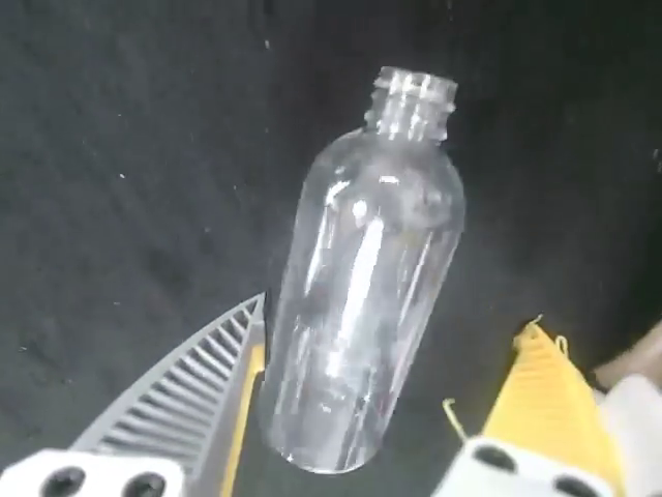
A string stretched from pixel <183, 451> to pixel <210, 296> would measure 9.1 cm.
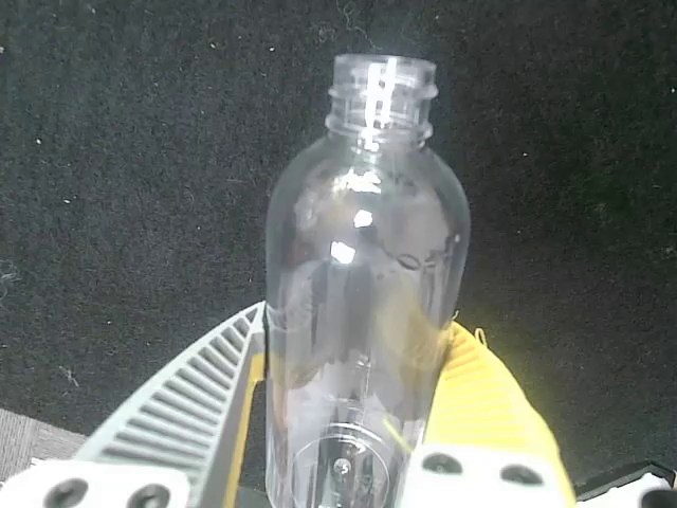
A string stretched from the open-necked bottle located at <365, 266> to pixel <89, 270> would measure 13.9 cm.
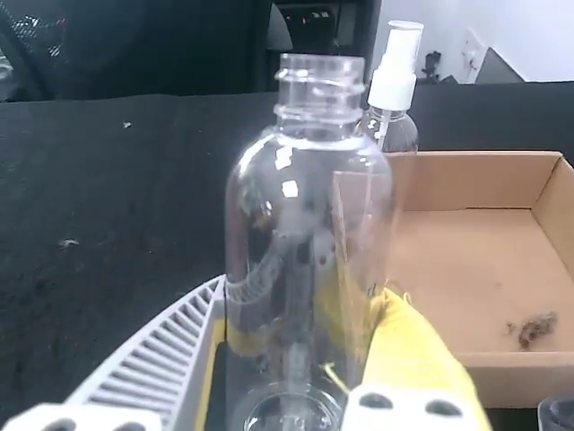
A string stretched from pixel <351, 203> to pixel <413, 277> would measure 20.2 cm.
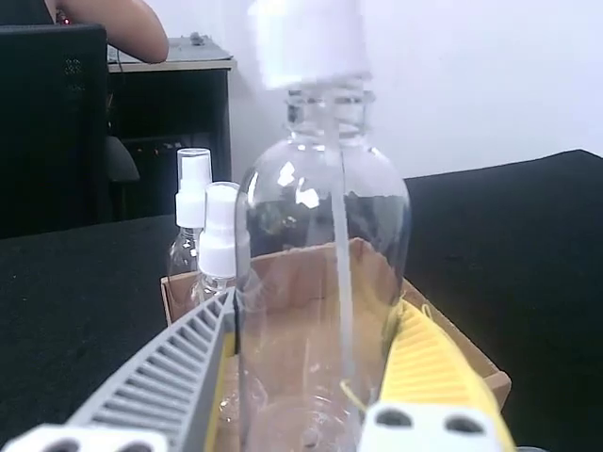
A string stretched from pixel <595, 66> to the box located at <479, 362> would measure 65.5 cm.
